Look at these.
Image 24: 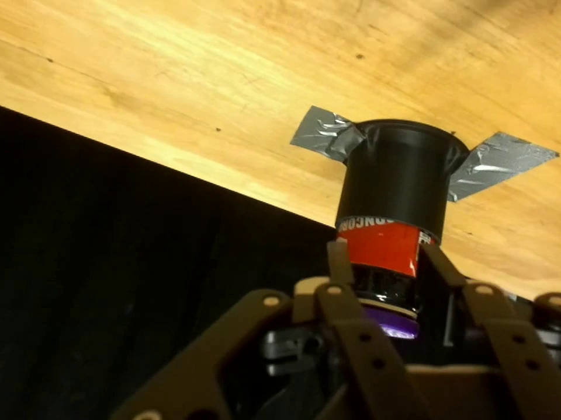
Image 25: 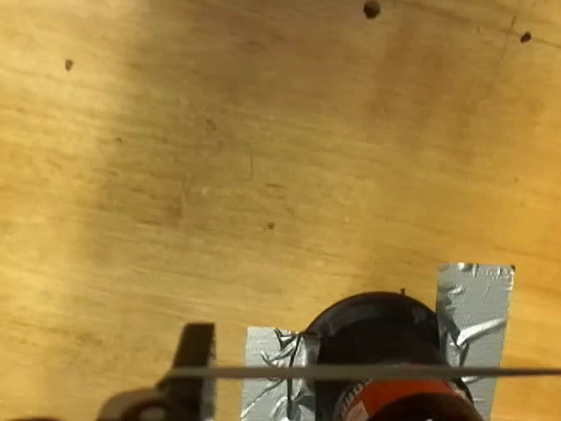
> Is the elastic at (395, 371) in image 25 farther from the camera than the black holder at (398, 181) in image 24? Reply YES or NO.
YES
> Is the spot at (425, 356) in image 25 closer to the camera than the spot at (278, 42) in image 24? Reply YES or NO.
NO
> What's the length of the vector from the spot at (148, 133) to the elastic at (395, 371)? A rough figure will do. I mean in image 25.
19 cm
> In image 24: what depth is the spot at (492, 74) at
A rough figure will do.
23 cm
